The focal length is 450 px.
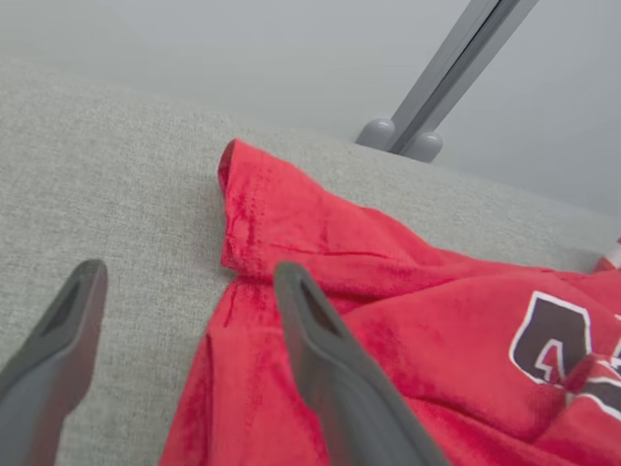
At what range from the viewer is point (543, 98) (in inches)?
24.31

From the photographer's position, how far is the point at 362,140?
632 mm

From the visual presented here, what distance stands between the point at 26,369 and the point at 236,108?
21.66 inches

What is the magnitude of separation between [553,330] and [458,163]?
507 millimetres

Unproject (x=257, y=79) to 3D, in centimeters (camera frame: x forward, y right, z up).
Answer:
(55.6, -6.6, 18.7)

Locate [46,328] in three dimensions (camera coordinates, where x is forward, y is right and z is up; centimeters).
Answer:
(7.4, -4.8, -1.8)

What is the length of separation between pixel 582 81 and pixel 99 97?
0.569 metres

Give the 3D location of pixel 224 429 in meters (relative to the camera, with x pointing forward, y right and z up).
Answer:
(0.117, -0.023, -0.053)

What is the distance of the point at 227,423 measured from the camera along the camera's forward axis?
119 mm

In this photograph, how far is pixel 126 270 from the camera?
16.7 centimetres

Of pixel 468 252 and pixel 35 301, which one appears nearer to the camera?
pixel 35 301

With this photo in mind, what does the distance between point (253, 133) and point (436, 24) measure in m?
0.351

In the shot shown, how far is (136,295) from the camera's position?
16.1 cm

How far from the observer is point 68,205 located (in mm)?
178

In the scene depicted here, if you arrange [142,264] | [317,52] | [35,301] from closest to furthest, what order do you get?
[35,301]
[142,264]
[317,52]

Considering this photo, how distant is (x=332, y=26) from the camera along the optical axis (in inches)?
20.60

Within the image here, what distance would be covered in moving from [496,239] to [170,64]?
0.420 meters

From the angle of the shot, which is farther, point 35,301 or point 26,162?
point 26,162

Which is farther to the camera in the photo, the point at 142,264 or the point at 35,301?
the point at 142,264

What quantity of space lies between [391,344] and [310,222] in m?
0.057

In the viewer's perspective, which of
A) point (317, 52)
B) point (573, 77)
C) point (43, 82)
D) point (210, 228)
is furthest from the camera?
point (573, 77)

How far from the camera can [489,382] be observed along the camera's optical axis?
0.552 feet

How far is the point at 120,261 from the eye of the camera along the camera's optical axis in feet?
0.553
